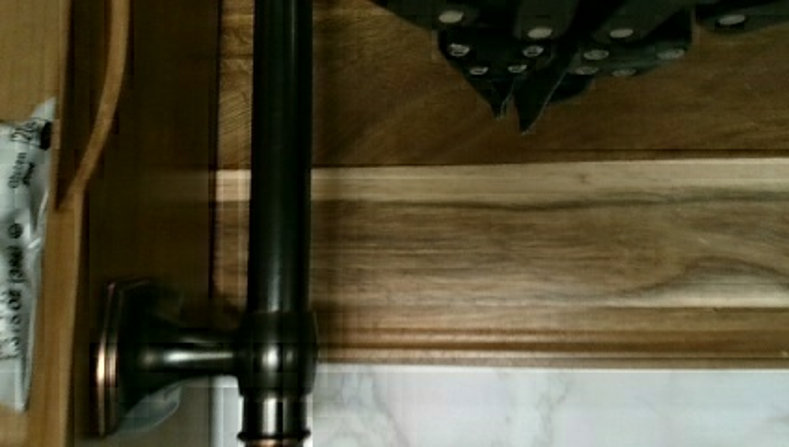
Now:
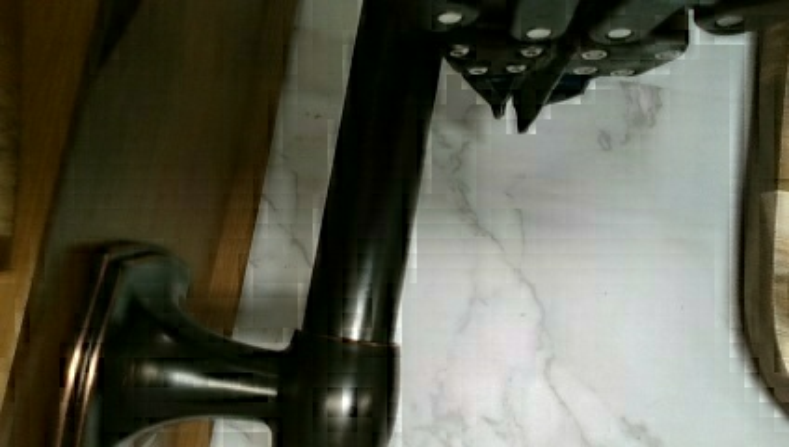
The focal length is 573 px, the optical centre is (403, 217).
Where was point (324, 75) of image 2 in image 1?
out of view
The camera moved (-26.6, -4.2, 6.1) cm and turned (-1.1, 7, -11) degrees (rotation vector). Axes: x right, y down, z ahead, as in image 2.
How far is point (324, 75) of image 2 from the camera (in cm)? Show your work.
Match in image 1: out of view, so can't triangulate
Depth by eye ≈ 20.9 cm
